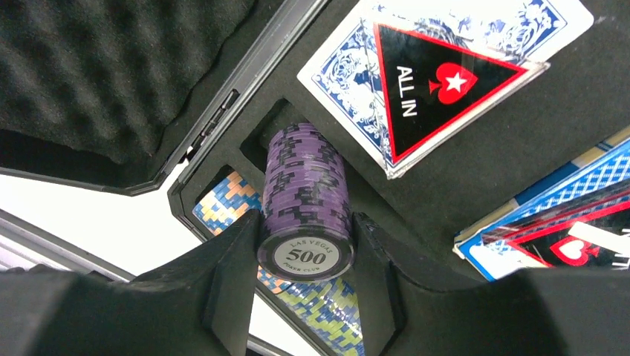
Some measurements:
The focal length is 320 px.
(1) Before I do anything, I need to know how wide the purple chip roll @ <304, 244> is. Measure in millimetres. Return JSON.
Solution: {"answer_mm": 37}
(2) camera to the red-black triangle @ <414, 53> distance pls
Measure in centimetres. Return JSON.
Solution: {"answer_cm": 12.2}
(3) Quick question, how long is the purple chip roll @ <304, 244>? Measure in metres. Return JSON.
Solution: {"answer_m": 0.078}
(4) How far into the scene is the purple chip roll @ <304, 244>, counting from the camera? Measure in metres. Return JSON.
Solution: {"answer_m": 0.126}
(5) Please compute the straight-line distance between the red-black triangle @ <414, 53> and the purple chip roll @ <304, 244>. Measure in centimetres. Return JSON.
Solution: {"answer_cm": 8.4}
